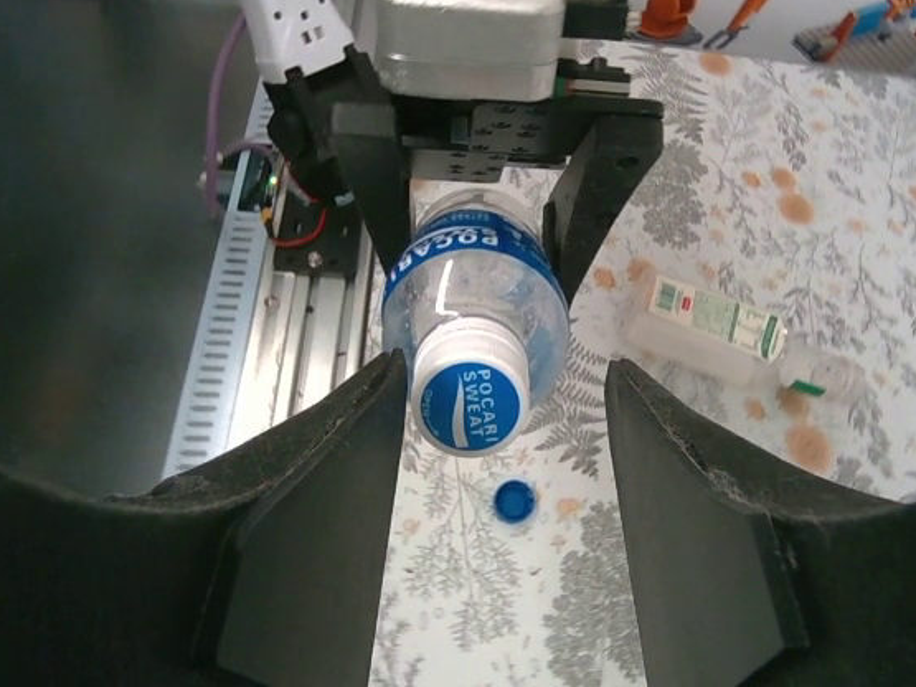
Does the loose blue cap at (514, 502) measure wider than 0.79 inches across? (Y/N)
Y
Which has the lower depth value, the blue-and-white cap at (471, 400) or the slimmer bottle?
the blue-and-white cap
